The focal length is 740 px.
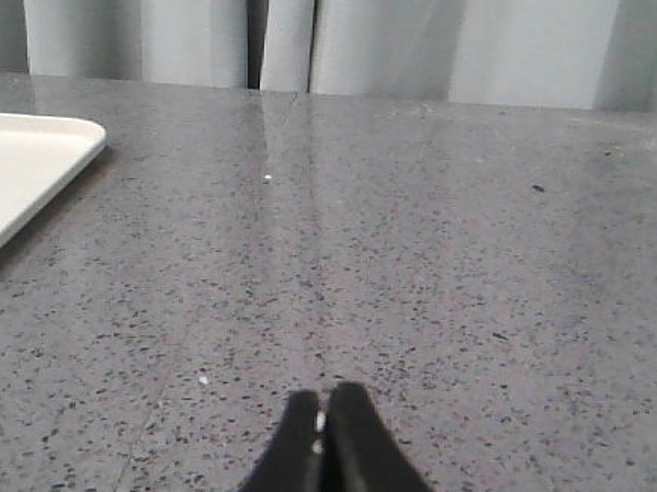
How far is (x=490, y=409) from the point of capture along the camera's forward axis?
0.837 ft

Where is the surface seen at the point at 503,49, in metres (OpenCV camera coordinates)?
(0.144, -0.162, 0.614)

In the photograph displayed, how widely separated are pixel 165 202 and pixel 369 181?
12.1cm

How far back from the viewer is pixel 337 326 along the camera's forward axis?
0.30m

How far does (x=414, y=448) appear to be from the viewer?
0.773 feet

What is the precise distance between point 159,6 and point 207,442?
1.535ft

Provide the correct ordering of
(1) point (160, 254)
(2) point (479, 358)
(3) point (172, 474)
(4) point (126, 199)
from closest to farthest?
(3) point (172, 474) → (2) point (479, 358) → (1) point (160, 254) → (4) point (126, 199)

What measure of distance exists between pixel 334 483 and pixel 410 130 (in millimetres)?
462

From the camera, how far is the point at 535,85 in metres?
0.62

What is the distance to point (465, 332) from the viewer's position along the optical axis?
297mm

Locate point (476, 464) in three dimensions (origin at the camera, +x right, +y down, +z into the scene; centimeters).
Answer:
(4.6, 6.7, 23.1)

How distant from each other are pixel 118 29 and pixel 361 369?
46.5cm

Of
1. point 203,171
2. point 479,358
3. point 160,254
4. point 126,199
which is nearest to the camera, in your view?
point 479,358

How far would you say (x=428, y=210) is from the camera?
40.6 cm

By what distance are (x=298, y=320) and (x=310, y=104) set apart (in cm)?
31.6

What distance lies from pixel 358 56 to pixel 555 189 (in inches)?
9.33

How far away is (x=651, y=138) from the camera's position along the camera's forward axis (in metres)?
0.55

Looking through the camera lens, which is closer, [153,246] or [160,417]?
[160,417]

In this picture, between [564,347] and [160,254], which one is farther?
[160,254]

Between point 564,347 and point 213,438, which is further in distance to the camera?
point 564,347

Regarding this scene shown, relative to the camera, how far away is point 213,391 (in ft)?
0.84

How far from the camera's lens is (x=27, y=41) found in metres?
0.65

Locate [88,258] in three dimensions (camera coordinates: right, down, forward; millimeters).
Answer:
(-109, 6, 337)
